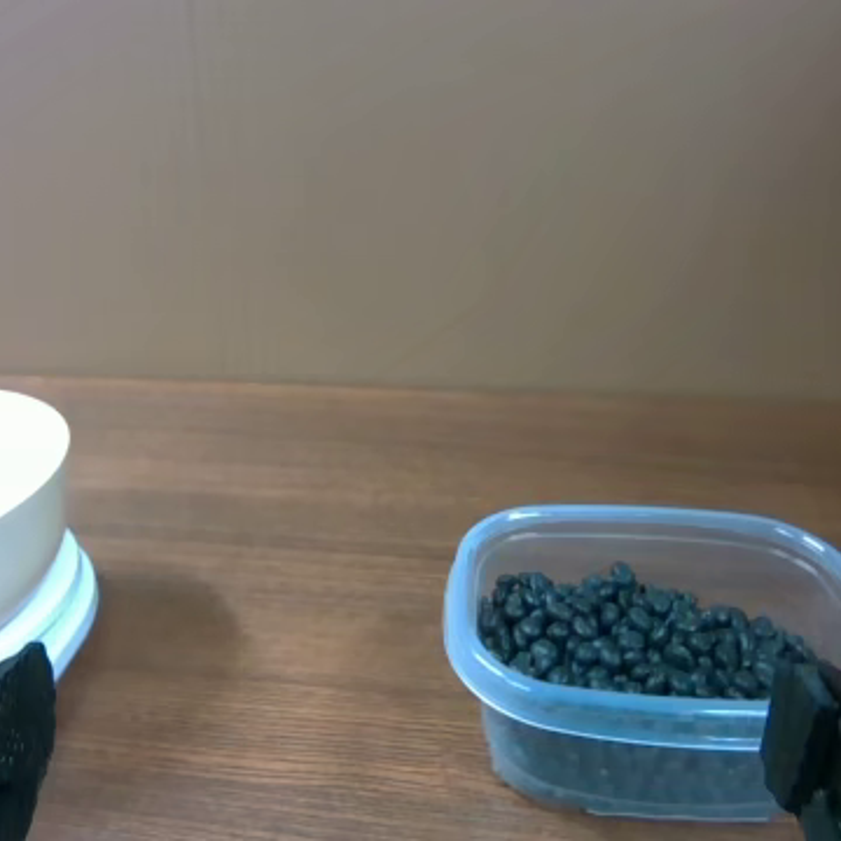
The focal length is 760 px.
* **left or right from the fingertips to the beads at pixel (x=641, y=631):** Right.
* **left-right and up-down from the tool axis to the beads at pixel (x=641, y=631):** 8.3 cm right / 12.3 cm down.
